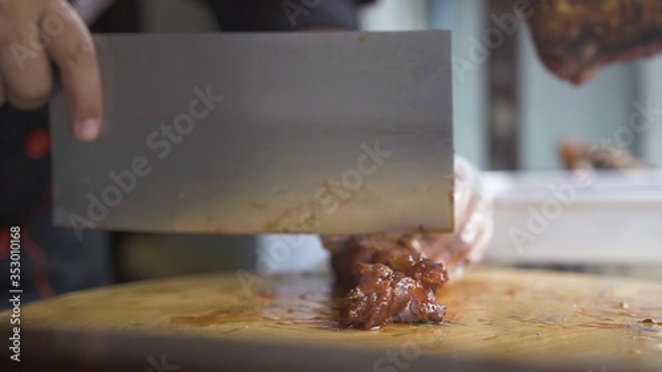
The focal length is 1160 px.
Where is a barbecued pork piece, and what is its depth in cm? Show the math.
Pixel: (411, 262)
Edges: (340, 313), (490, 205)
Size in the image = sqrt((490 - 340)^2 + (313 - 205)^2) = 185 px
Real size: about 9.9 cm
Depth = focal length * real size / size in the image = 1160 * 9.9 / 185 = 62.1 cm
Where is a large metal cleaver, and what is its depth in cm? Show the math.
Pixel: (262, 134)
Edges: (56, 146), (449, 122)
Size in the image = sqrt((449 - 56)^2 + (146 - 122)^2) = 394 px
Real size: about 22.2 cm
Depth = focal length * real size / size in the image = 1160 * 22.2 / 394 = 65.4 cm
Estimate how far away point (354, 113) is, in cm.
64.0
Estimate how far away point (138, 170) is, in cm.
67.0
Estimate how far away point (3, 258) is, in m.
0.717
